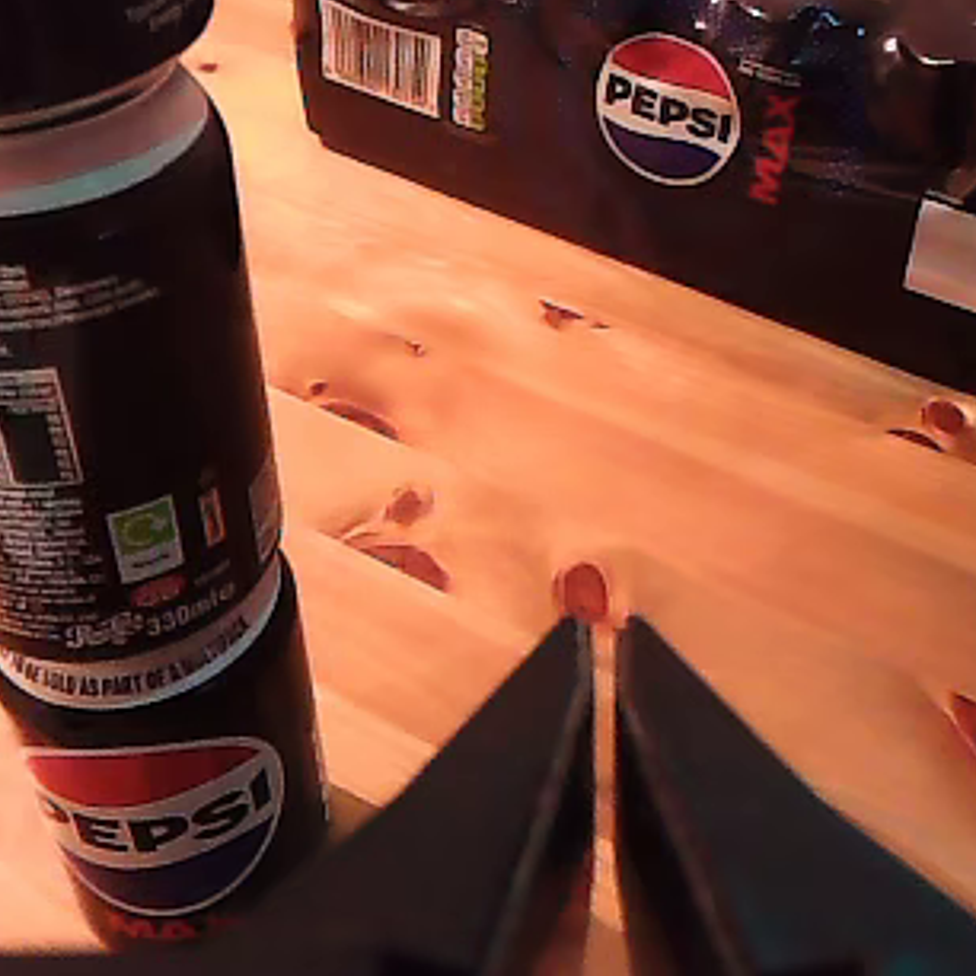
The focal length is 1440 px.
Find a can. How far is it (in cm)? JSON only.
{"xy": [186, 805], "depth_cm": 30.0}
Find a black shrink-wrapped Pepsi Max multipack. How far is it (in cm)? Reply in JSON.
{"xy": [974, 87], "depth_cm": 45.8}
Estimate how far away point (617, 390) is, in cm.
51.5
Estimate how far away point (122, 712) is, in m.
0.277
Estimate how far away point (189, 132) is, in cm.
23.2
